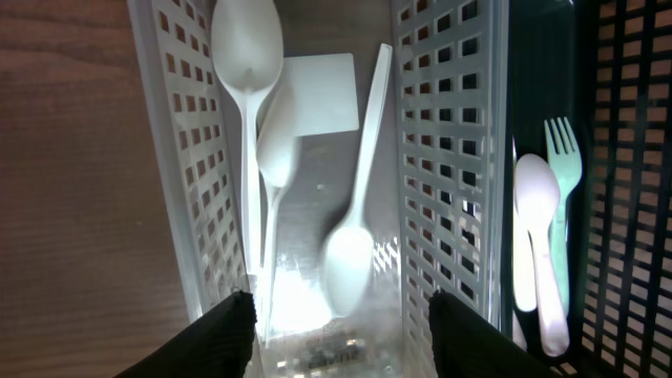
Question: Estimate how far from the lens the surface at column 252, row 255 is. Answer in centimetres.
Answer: The surface at column 252, row 255 appears at a camera distance of 21.1 cm.

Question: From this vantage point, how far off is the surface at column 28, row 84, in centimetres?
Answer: In camera coordinates, the surface at column 28, row 84 has a depth of 17.4 cm.

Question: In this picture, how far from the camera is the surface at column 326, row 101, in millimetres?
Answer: From the lens, the surface at column 326, row 101 is about 202 mm away.

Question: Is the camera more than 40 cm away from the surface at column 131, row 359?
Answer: No.

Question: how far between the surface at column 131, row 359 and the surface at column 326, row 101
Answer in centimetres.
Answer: Going straight from the surface at column 131, row 359 to the surface at column 326, row 101 covers 20.4 cm.

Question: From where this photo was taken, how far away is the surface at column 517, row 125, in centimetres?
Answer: The surface at column 517, row 125 appears at a camera distance of 22.2 cm.

